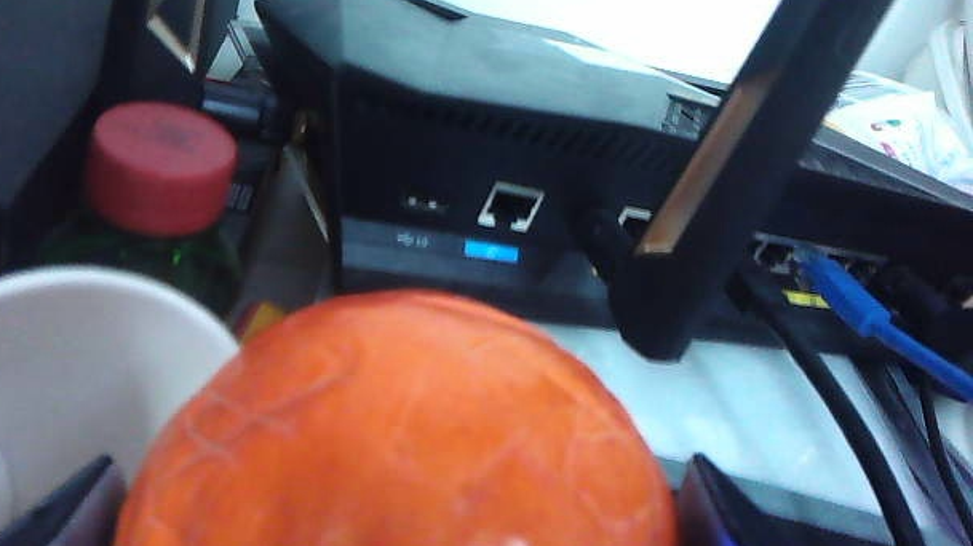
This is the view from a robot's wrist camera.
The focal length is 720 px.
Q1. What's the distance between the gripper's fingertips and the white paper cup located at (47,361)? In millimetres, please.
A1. Distance is 68 mm.

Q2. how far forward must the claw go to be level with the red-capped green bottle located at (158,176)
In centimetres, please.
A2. 6.2 cm forward.

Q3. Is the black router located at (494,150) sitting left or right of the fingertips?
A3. I'd say right.

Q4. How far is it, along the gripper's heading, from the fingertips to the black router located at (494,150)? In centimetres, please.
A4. Approximately 9.9 cm.

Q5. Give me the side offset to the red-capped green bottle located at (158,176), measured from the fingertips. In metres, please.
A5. Probably 0.055 m to the left.

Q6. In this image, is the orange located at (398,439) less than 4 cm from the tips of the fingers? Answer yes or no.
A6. yes

